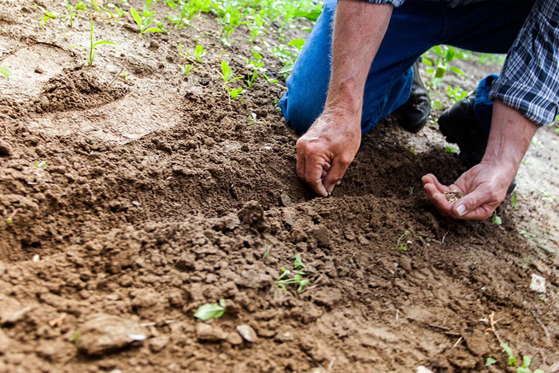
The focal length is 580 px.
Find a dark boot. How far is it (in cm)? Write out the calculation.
Position in the image: (467, 133)
Opposite edges: (452, 105), (507, 192)
Apparent size = sqrt((507 - 452)**2 + (192 - 105)**2) = 103 px
Real size ~ 18.4 cm
Distance = focal length * real size / apparent size = 580 * 18.4 / 103 = 103.6 cm
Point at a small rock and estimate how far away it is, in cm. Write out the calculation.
Position in the image: (108, 334)
Opposite edges: (78, 339), (144, 329)
Apparent size = sqrt((144 - 78)**2 + (339 - 329)**2) = 67 px
Real size ~ 6.8 cm
Distance = focal length * real size / apparent size = 580 * 6.8 / 67 = 58.9 cm
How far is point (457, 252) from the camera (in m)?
0.807
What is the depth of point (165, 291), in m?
0.630
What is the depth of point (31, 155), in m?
0.722
